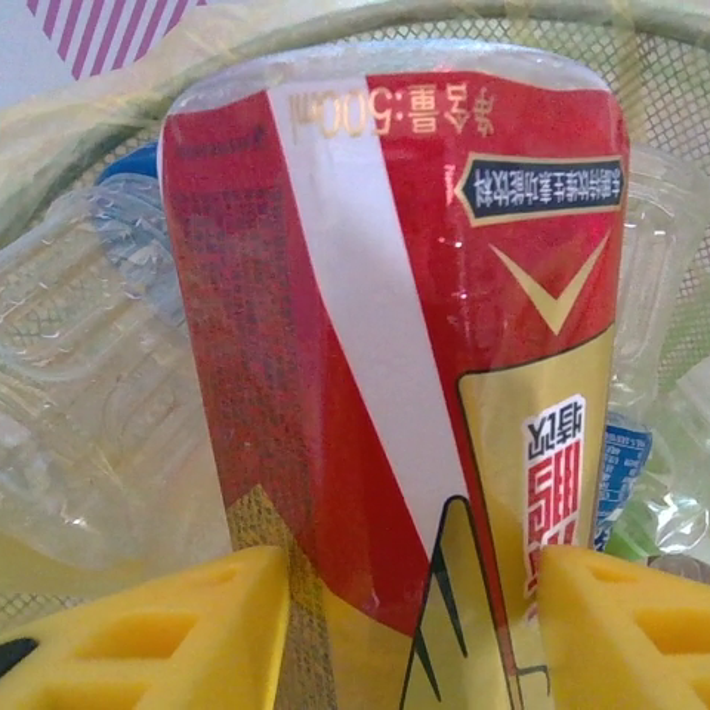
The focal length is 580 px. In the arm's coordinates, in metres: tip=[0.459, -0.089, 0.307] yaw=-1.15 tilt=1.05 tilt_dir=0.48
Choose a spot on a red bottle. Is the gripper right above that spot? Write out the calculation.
Red bottle: pixel (388, 296)
Where the gripper would land: (412, 576)
Gap right in the image ≈ 0.000 m
Gap up in the image ≈ 0.025 m
Image right, in the arm's axes = (cos(yaw), sin(yaw)) = (cos(-1.15), sin(-1.15)) = (0.408, -0.913)
Image up, in the arm's axes = (-sin(yaw), cos(yaw)) = (0.913, 0.408)
Move = gap right × image right + gap up × image up = 0.000 × (0.408, -0.913) + 0.025 × (0.913, 0.408) = (0.023, 0.010) m
Target = tip + move = (0.459, -0.089) + (0.023, 0.010) = (0.482, -0.079) m
Length of the move = √(0.023² + 0.010²) = 0.025 m
Lined up (within 0.02 m)? 0.025 ≥ 0.02, so no
